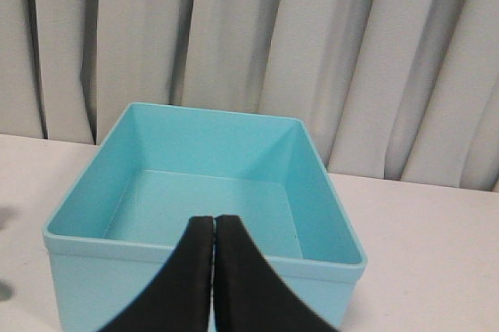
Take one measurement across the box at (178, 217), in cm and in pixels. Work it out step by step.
Actual size ≈ 24.6 cm
Opposite edges: (47, 223), (343, 210)
Apparent size = √((343 - 47)² + (223 - 210)²) = 296 px
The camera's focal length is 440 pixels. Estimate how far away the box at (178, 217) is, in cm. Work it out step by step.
Depth = focal length × actual size / apparent size = 440 × 24.6 / 296 = 36.6 cm
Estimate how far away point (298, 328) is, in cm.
6.5
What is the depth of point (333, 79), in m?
0.637
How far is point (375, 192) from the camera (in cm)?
64.3
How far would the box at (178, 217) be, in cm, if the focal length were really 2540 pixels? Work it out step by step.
Depth = focal length × actual size / apparent size = 2540 × 24.6 / 296 = 211.1 cm
